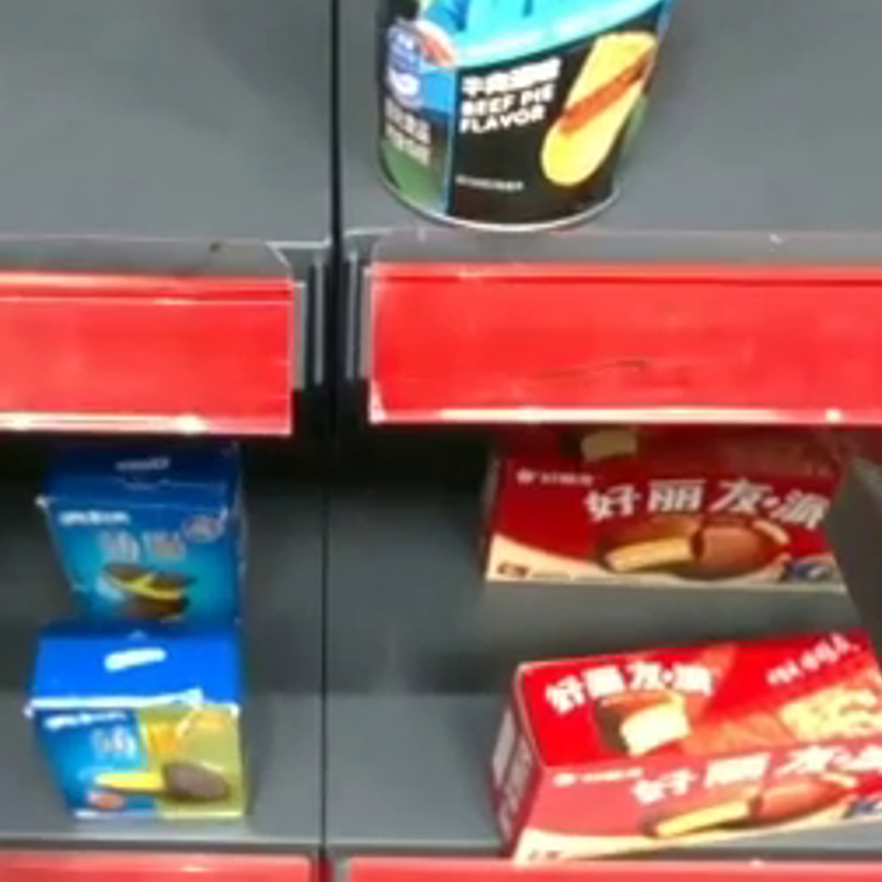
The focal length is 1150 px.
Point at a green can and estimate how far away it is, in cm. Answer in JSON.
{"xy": [537, 57], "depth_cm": 26.4}
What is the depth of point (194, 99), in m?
0.313
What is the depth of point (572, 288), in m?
0.300
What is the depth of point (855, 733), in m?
0.562
